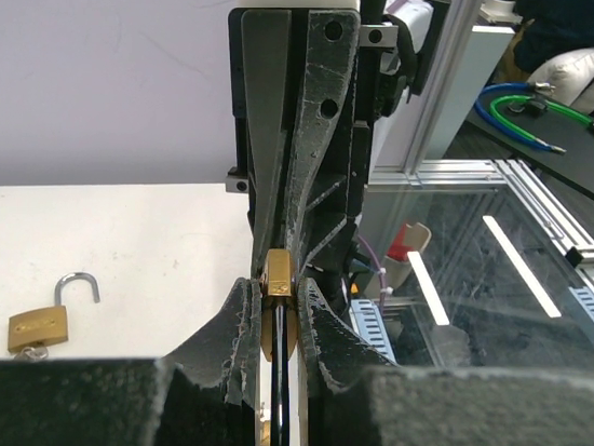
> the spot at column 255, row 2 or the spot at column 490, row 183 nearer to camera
The spot at column 255, row 2.
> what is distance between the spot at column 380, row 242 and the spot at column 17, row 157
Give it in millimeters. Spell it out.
Six hundred seventy-three millimetres.
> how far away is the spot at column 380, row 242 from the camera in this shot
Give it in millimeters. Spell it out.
Seven hundred fifty-three millimetres.
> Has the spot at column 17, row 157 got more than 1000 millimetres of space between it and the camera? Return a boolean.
False
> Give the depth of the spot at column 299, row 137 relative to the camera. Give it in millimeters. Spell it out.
One hundred seventy-eight millimetres.
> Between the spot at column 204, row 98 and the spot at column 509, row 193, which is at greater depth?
The spot at column 509, row 193.
